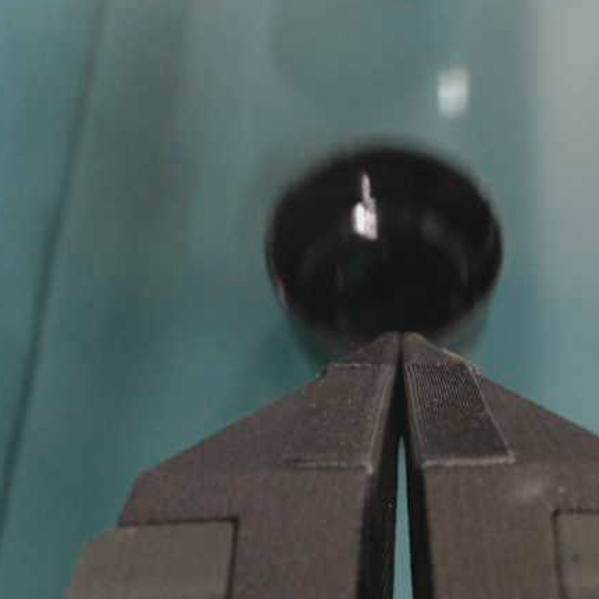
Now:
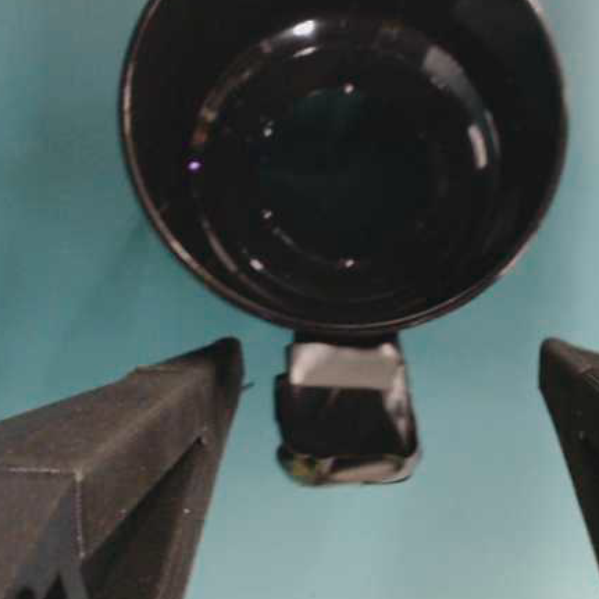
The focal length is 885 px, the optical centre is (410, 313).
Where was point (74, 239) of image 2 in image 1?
[219, 338]
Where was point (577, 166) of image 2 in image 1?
[537, 263]
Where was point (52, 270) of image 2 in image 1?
[206, 358]
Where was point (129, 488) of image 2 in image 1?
on the gripper
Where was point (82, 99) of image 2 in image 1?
[220, 254]
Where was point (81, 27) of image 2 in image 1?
[218, 212]
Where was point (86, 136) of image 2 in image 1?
[224, 276]
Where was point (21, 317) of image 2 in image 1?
[188, 389]
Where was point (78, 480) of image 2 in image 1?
on the gripper
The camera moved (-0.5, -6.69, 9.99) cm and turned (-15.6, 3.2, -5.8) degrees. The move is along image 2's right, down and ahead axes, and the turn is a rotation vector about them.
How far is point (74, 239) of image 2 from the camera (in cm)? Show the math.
Match in image 1: (219, 338)
Lens distortion: small
With the camera's turn undone = (219, 338) rotated by (15.6, -3.2, 5.8) degrees = (170, 68)
Disparity in y = 68 - 239 = -171 px
Pixels from centre = 68 - 313 = -245 px
Depth = (focal length * move down - pixels from centre * move ahead) / disparity = (885 * (-6.69) - (-245) * 9.99) / (-171) = (-5920.65 - (-2447.55)) / (-171) = -3473.1 / (-171) = 20.3 cm
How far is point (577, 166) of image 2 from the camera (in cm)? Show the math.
Match in image 1: (537, 263)
Lens distortion: small
With the camera's turn undone = (537, 263) rotated by (15.6, -3.2, 5.8) degrees = (509, 24)
Disparity in y = 24 - 166 = -142 px
Pixels from centre = 24 - 313 = -289 px
Depth = (focal length * move down - pixels from centre * move ahead) / disparity = (885 * (-6.69) - (-289) * 9.99) / (-142) = (-5920.65 - (-2887.11)) / (-142) = -3033.54 / (-142) = 21.4 cm
